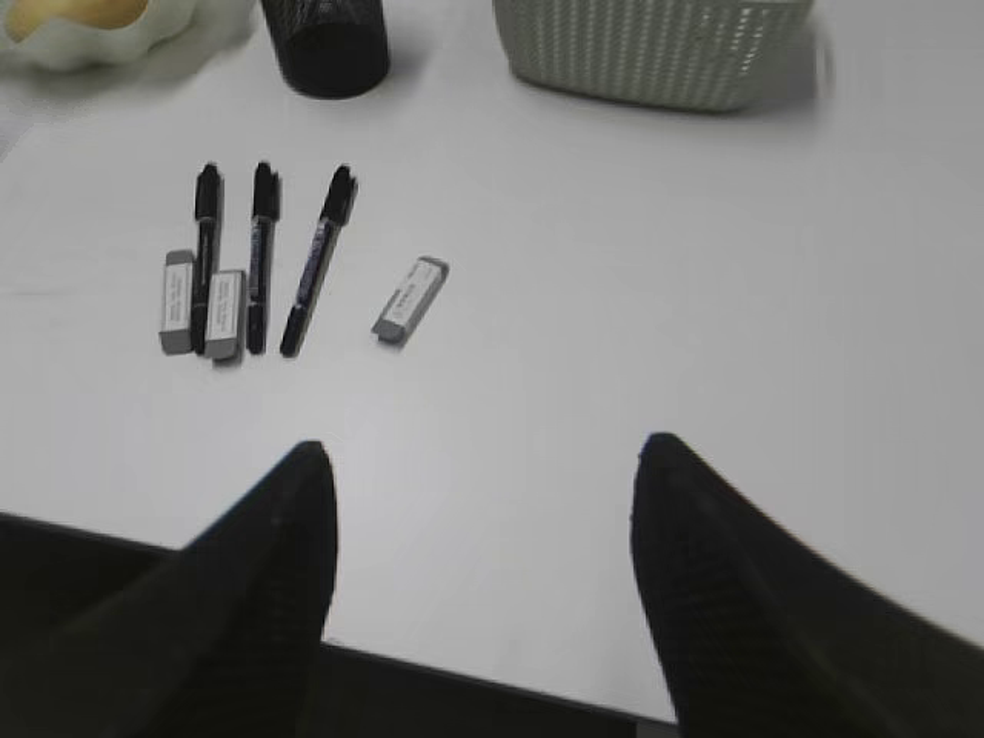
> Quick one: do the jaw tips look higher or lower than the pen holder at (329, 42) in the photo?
lower
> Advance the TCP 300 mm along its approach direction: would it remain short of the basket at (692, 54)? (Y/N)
Y
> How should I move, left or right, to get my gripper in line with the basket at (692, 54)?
right
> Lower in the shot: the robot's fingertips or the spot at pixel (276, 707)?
the spot at pixel (276, 707)
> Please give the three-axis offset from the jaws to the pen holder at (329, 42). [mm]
91 mm to the left, then 47 mm up, then 413 mm forward
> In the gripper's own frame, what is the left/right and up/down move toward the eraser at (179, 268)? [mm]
164 mm to the left, then 63 mm down
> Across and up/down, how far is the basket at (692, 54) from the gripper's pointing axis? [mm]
130 mm to the right, then 41 mm up
